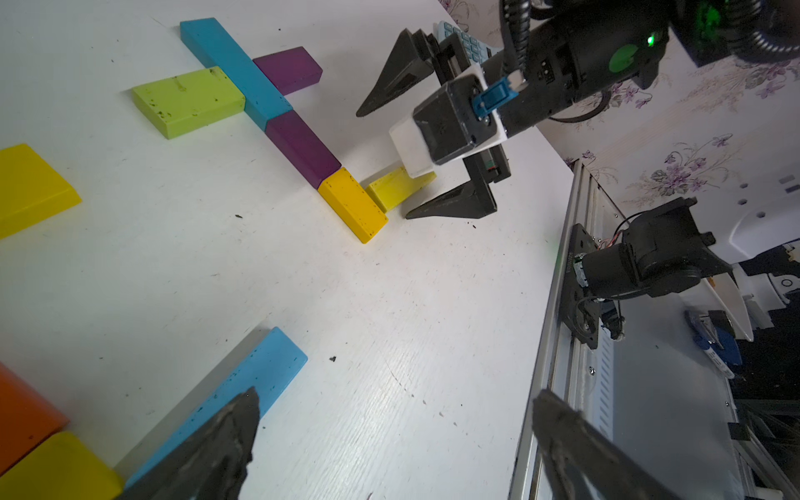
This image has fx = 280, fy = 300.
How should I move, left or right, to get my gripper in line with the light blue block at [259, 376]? left
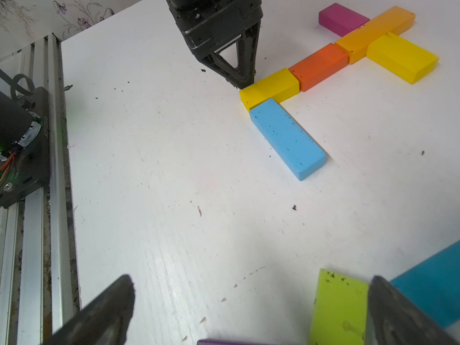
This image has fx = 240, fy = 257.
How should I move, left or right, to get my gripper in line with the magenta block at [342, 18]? right
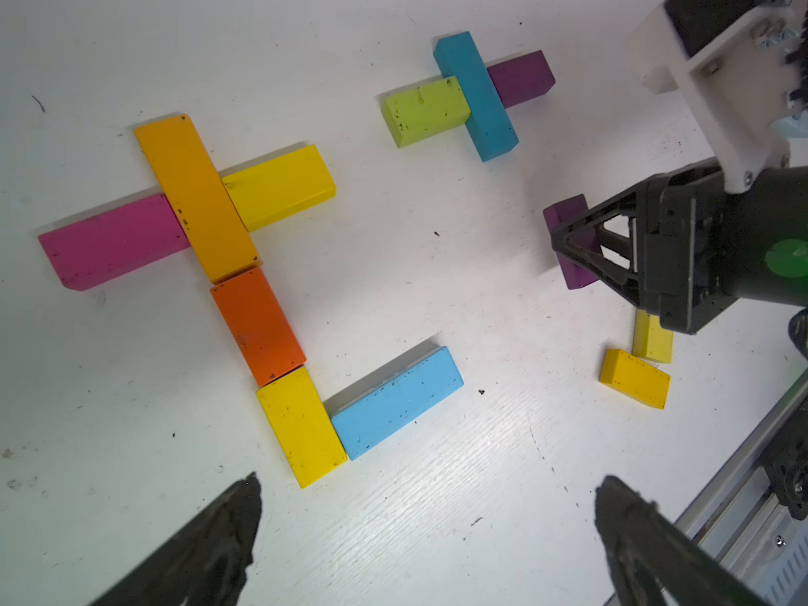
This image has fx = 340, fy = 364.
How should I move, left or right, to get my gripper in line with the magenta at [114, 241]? left
